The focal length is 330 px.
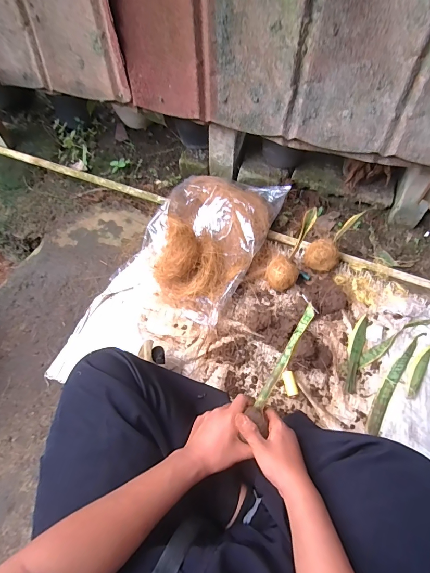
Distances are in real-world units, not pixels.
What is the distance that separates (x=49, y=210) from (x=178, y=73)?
567mm

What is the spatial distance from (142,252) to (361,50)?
63.2 centimetres

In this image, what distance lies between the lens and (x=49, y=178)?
106.5 centimetres

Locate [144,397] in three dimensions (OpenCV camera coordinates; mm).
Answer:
(-105, 167, 491)

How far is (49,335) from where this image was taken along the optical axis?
2.620 feet

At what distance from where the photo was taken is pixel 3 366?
2.470 ft

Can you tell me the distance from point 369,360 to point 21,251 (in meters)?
1.049

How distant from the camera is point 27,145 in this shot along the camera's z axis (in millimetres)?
1047

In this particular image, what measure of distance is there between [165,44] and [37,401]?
2.650 ft

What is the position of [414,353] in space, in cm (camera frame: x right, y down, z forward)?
(46.1, 15.5, 75.5)

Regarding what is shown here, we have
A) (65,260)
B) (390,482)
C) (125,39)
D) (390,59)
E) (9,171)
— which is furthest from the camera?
(9,171)

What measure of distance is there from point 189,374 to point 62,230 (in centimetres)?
56.9

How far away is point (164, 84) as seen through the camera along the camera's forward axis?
29.36 inches

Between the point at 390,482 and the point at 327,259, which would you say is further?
the point at 327,259

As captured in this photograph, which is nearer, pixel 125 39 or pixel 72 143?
pixel 125 39

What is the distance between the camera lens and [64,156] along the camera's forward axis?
3.564 ft

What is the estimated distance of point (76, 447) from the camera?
44.4cm

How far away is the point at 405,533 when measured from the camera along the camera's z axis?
41.9 centimetres

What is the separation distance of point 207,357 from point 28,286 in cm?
51.2

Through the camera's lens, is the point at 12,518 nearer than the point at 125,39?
Yes

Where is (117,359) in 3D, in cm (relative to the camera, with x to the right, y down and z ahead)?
(-15.4, 11.5, 51.9)

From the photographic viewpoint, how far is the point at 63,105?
1.088 metres

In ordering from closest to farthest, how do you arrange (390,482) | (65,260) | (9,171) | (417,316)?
(390,482), (417,316), (65,260), (9,171)
